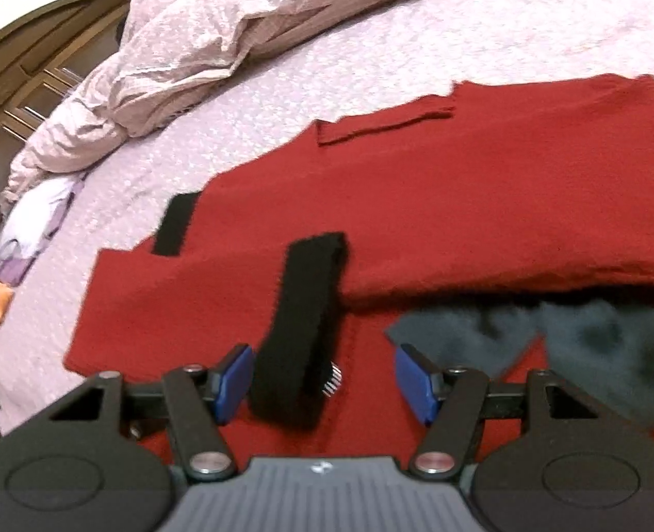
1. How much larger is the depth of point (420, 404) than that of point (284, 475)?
1.8 in.
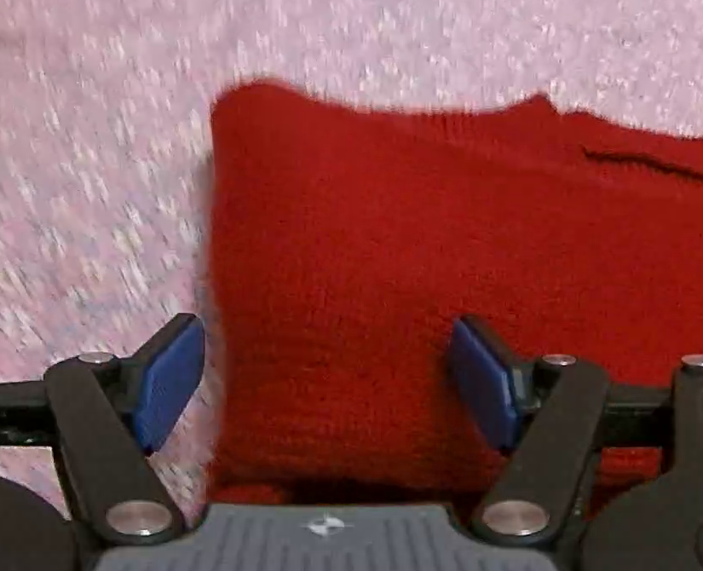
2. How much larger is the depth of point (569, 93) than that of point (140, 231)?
4.4 in.
